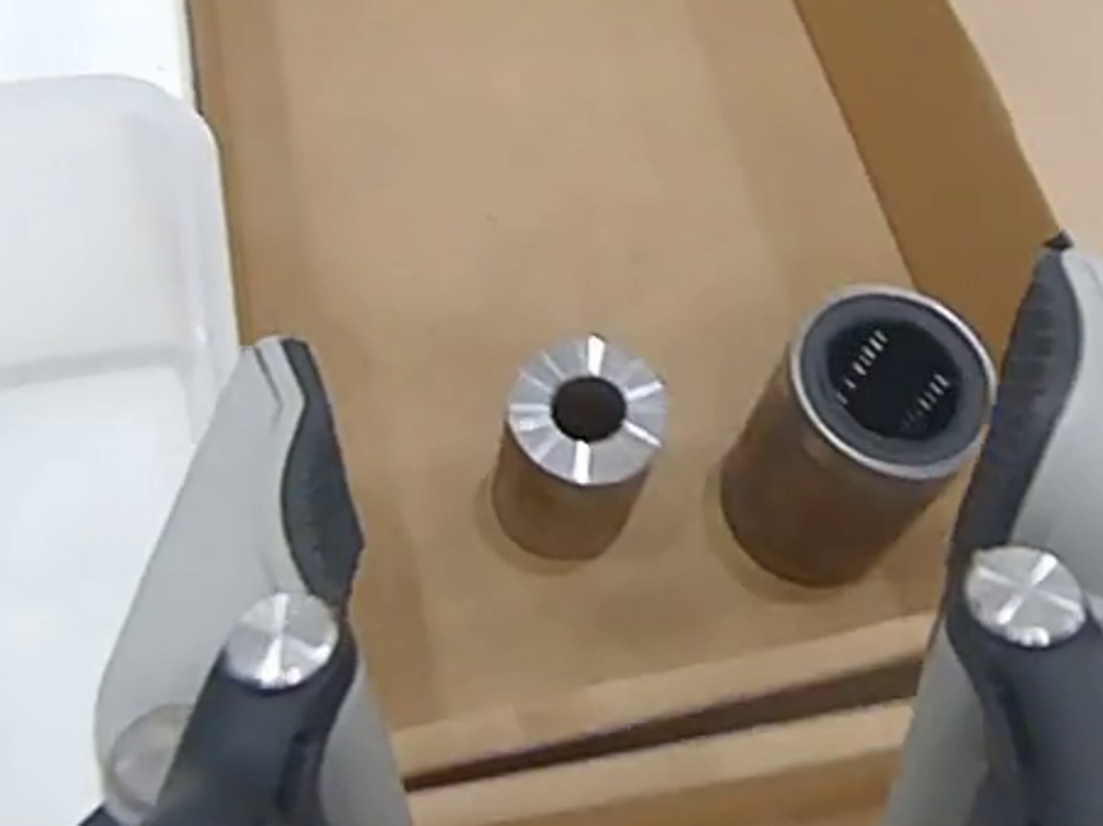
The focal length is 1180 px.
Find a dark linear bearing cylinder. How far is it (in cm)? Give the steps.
Position in the image: (871, 415)
Edges: (781, 574), (934, 303)
Size in the image = √((934 - 781)² + (574 - 303)²) = 311 px
Actual size ≈ 8.2 cm
Distance from the camera = focal length · actual size / size in the image = 1180 · 8.2 / 311 = 31.1 cm
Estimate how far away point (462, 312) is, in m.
0.337
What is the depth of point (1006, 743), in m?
0.080
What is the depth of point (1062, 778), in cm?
7.6
